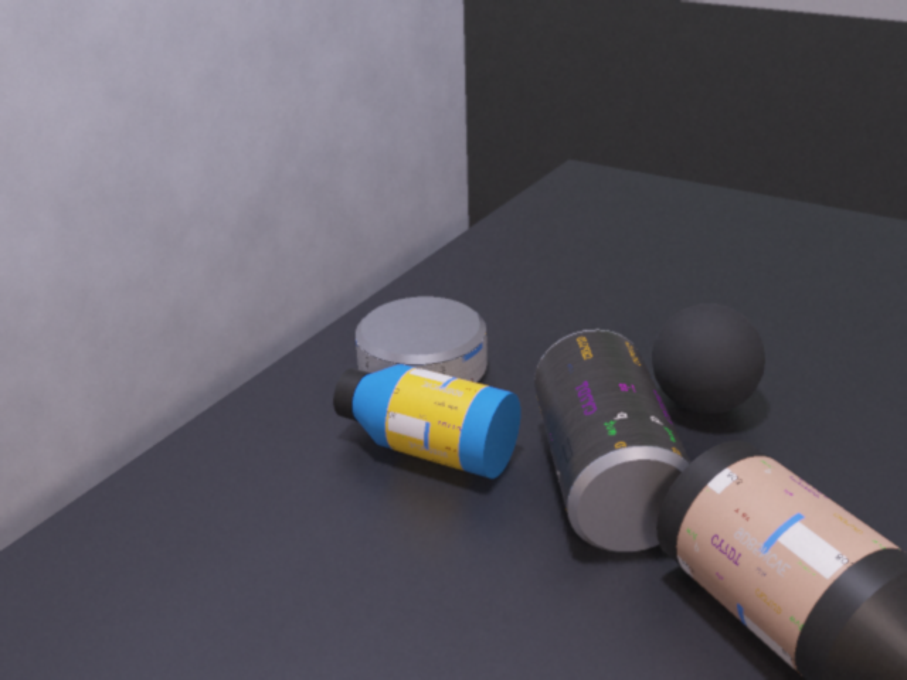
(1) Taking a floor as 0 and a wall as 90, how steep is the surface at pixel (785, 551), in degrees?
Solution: 38
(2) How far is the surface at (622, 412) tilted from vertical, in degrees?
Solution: 89
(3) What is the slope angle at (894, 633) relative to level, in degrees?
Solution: 47
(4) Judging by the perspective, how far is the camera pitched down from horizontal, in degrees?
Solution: 30
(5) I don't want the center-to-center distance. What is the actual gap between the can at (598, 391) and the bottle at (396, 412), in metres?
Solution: 0.011
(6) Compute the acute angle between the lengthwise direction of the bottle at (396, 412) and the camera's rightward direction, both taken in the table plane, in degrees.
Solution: 28
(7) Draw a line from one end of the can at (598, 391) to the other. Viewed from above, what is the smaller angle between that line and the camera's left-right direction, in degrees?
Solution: 86
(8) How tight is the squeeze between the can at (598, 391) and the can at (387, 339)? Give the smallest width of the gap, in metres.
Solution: 0.055
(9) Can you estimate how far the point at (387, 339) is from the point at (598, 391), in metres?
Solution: 0.165
